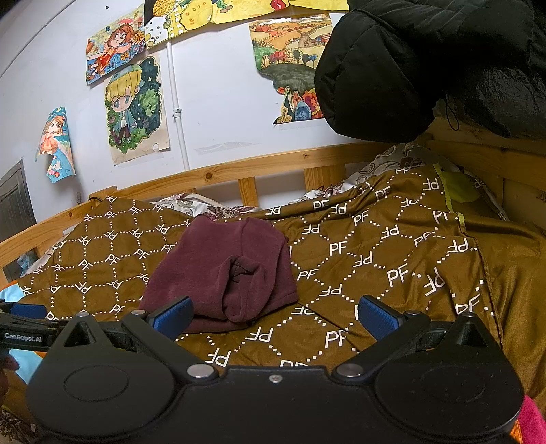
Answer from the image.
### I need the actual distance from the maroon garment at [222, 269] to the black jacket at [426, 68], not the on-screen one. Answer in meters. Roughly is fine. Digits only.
0.47

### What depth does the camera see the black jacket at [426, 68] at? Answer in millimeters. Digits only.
313

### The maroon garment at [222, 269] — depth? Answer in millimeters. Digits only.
353

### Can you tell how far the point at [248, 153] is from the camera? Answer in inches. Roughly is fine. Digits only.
30

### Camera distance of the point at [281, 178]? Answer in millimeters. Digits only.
743

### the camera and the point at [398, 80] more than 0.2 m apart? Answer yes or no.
Yes.

